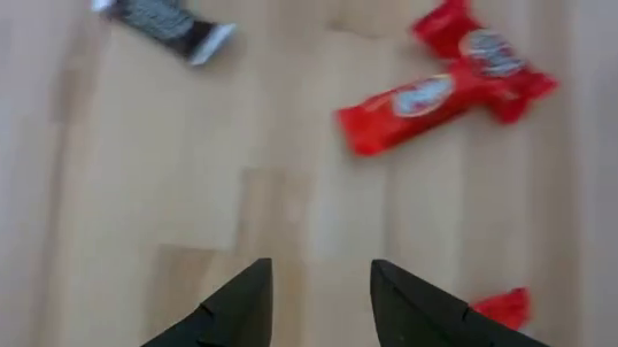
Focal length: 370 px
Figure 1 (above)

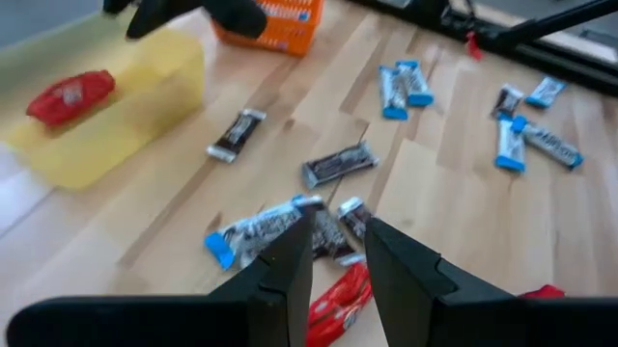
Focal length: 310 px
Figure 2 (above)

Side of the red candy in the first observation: right.
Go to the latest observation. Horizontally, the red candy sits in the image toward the left.
